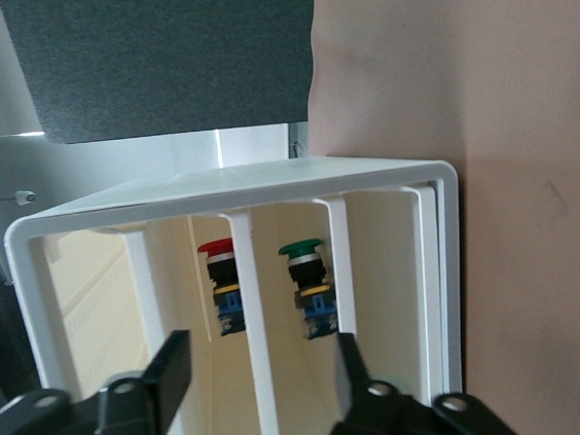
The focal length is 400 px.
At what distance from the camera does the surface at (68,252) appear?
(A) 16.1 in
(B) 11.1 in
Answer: B
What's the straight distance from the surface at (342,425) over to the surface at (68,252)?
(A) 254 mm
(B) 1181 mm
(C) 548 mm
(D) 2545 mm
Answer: A
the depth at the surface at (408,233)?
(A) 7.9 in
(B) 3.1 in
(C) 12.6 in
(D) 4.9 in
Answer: C
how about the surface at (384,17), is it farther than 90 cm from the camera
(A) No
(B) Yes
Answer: A
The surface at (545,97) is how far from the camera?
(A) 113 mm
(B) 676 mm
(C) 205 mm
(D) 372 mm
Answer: C
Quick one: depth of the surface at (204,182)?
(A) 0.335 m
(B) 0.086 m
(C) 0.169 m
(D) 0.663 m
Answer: A
